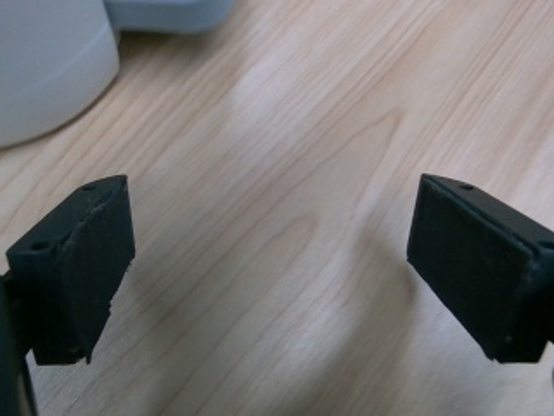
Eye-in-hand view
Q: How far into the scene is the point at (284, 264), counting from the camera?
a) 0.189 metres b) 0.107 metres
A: b
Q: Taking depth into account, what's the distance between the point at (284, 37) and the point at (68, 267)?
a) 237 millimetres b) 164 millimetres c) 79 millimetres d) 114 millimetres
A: d
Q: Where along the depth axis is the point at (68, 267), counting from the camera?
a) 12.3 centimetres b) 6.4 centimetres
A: b
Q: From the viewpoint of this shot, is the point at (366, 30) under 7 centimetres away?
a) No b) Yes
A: a
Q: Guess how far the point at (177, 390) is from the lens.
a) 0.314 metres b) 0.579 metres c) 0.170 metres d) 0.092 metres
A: d
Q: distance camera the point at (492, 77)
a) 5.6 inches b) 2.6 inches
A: a
